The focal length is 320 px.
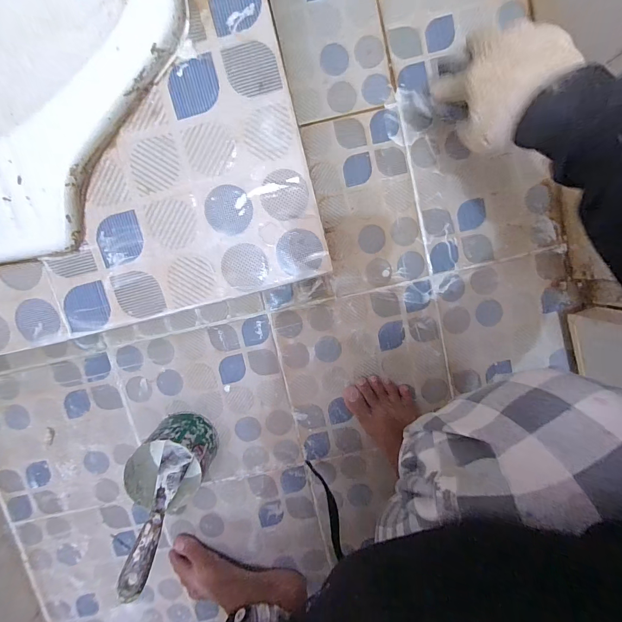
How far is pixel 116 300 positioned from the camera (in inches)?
11.40

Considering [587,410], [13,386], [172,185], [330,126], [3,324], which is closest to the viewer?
[587,410]

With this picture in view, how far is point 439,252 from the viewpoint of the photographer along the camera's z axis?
47.7 centimetres

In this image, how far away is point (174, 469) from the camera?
467 mm

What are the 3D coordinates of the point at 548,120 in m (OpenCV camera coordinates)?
(0.196, -0.157, 0.266)

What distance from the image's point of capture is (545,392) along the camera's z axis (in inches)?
7.12

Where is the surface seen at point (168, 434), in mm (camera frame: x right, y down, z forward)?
(-197, 171, 445)

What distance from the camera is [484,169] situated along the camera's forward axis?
461 mm

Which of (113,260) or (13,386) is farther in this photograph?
(13,386)

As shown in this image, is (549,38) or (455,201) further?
(455,201)

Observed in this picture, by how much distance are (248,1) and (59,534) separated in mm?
785

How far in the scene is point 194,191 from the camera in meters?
0.271

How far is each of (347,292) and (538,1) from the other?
1.503 ft

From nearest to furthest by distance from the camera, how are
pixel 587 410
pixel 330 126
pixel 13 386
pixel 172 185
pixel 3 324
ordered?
pixel 587 410
pixel 172 185
pixel 3 324
pixel 330 126
pixel 13 386

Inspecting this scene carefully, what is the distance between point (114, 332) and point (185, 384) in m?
0.132

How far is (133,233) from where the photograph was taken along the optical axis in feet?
0.918

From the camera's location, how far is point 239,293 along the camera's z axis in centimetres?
28.9

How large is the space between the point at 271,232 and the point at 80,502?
1.934 ft

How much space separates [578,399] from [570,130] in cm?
21.4

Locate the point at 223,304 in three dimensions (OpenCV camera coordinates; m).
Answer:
(-0.132, -0.010, 0.484)

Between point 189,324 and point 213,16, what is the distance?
1.187 ft

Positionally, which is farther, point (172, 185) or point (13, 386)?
point (13, 386)

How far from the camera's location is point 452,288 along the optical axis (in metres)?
0.484
